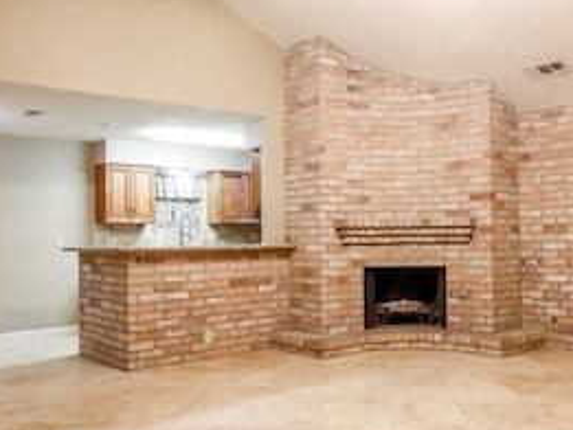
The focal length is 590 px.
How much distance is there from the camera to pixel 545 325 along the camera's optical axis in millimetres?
5772

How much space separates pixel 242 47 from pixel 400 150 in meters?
1.94

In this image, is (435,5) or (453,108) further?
(453,108)

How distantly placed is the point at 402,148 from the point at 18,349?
4550 mm

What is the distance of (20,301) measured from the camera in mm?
7579

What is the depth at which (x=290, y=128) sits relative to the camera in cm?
625

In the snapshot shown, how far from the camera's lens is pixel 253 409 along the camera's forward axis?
12.8ft

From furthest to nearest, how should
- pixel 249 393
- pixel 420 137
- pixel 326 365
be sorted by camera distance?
1. pixel 420 137
2. pixel 326 365
3. pixel 249 393

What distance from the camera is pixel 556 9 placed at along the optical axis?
178 inches

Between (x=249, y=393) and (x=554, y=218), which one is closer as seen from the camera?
(x=249, y=393)

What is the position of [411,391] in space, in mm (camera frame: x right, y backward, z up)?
(922, -4198, -1280)

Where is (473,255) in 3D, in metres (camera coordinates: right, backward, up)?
(1.89, -5.78, -0.41)

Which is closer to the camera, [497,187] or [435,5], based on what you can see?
[435,5]

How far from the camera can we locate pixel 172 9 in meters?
5.61

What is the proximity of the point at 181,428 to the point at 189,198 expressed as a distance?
17.5ft

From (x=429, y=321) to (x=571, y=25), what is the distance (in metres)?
3.20

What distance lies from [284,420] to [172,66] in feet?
11.3

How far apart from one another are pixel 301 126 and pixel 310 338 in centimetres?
216

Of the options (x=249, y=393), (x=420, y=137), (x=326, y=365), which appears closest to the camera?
(x=249, y=393)

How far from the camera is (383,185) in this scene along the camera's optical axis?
20.2 feet

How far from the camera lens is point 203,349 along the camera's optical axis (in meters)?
5.55

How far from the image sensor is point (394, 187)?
20.2 feet

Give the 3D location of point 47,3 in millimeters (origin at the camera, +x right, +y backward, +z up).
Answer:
(-1891, -4926, 1696)
